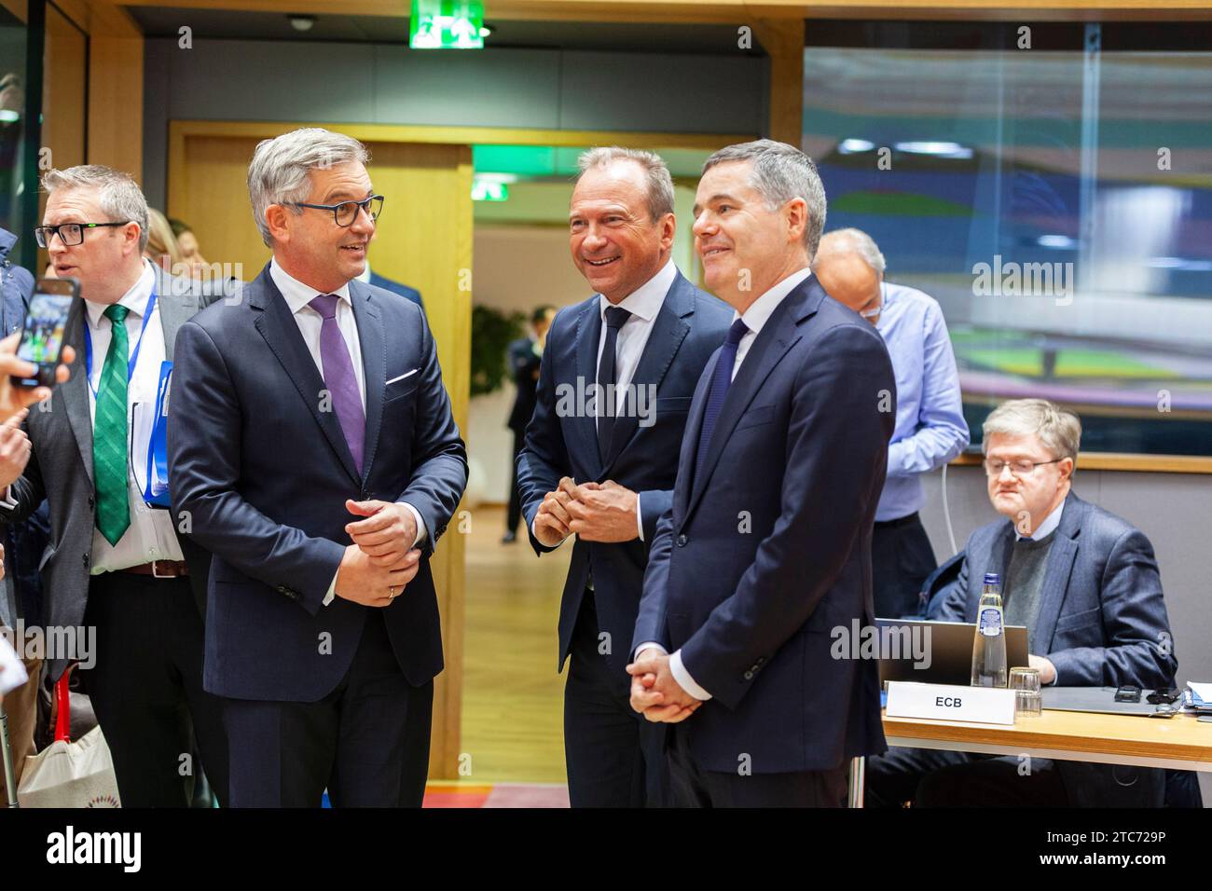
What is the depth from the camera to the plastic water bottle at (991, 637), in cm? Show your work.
Edge pixels: (989, 573), (989, 687)
Physical size across the line of sight ≈ 26.0 cm
Apparent size = 687 - 573 = 114 px
Focal length ≈ 1330 px
Depth = focal length × physical size / apparent size = 1330 × 26.0 / 114 = 303.3 cm
